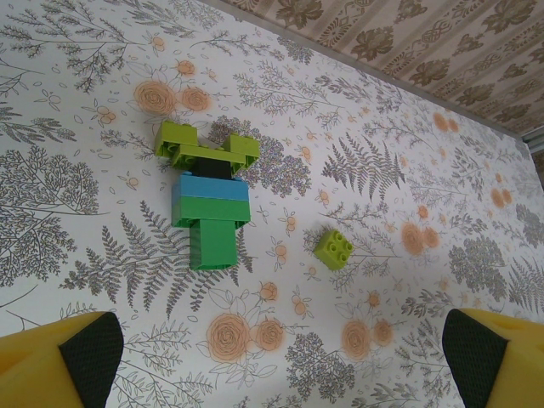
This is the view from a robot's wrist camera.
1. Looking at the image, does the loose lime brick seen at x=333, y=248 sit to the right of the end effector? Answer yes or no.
yes
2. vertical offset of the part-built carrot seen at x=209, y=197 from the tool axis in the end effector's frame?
down by 4.8cm
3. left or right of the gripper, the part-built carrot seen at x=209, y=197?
left
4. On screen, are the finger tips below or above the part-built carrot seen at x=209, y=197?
below
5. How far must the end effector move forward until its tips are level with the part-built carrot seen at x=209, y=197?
approx. 19.0cm
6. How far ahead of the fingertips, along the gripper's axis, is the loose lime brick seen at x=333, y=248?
approx. 22.9cm
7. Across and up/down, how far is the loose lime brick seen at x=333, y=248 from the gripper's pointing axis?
right by 6.0cm, down by 12.5cm
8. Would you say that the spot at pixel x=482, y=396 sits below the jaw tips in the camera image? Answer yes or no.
yes
